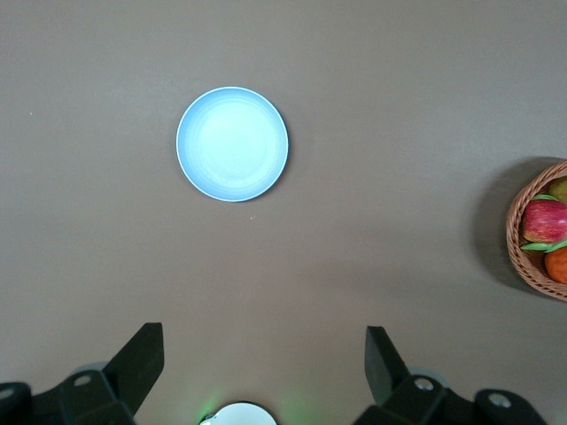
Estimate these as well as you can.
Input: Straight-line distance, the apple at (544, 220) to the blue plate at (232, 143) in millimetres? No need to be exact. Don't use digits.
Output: Five hundred twenty-six millimetres.
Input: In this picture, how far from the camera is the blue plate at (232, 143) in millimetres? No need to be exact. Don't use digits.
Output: Six hundred eighteen millimetres.
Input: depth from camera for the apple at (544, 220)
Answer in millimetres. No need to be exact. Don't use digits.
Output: Five hundred thirty-two millimetres.
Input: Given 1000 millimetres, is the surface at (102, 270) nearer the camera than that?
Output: Yes.
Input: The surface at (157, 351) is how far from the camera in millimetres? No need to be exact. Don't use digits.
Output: One hundred forty-six millimetres.
